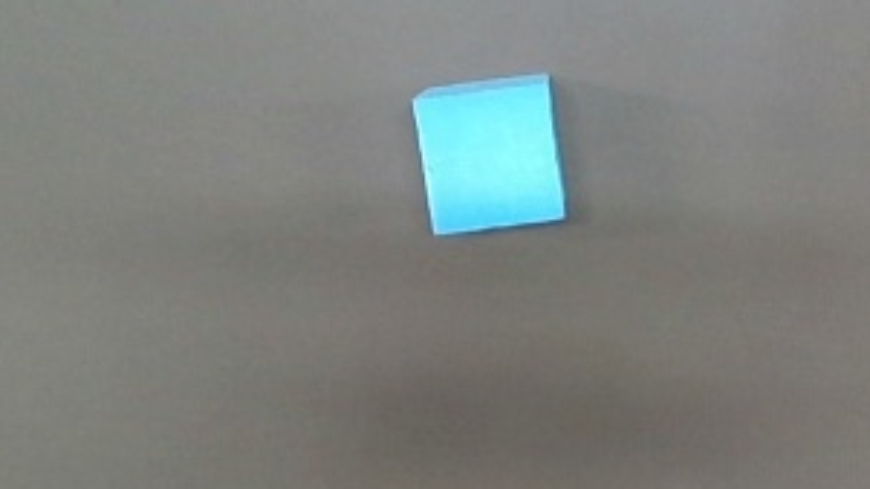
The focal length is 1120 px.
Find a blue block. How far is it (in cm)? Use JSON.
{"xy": [487, 131], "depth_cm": 50.4}
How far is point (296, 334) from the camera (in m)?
0.564
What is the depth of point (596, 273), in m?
0.561
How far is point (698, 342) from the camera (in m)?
0.570
